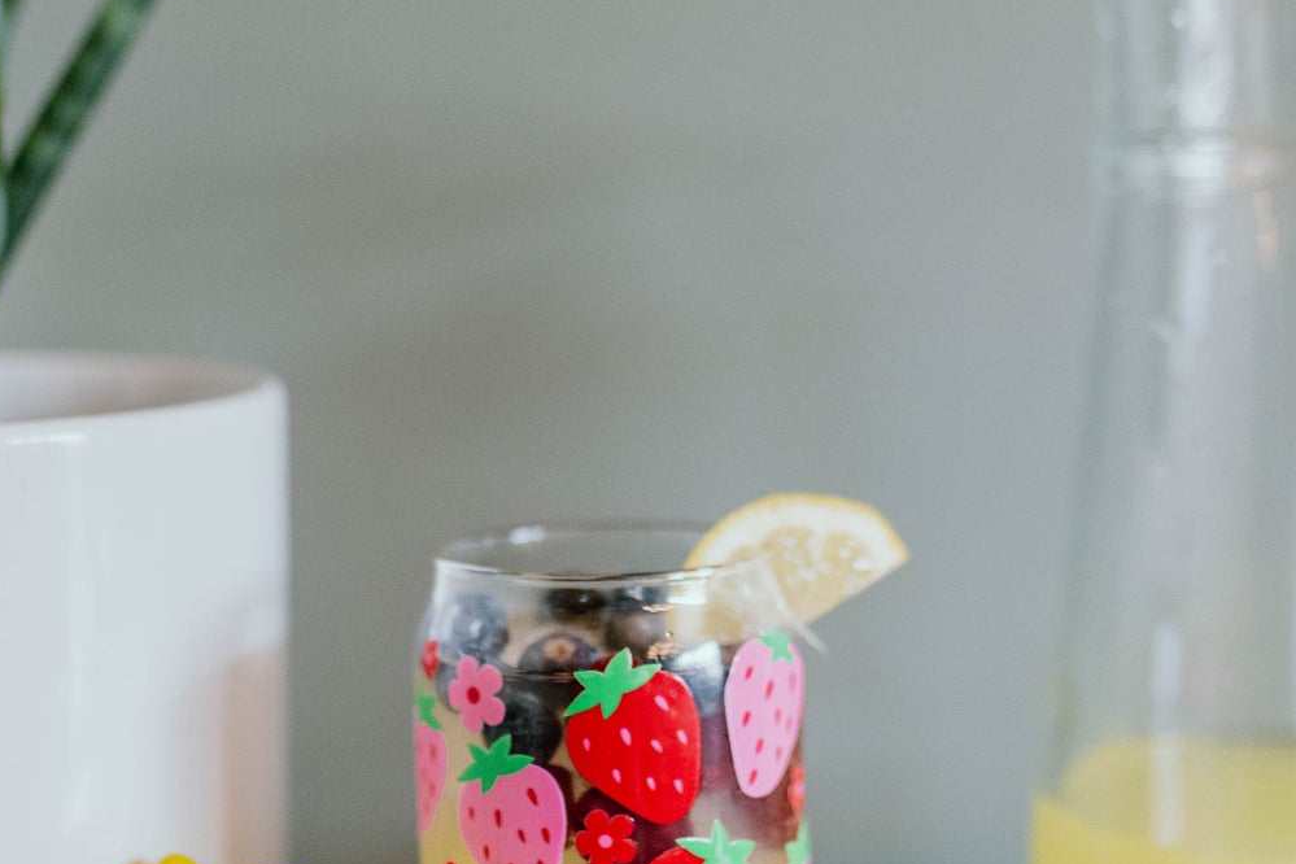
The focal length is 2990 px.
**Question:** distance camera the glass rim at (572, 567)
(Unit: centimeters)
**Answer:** 57.9 cm

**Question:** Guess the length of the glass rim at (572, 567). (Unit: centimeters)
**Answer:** 6.4 cm

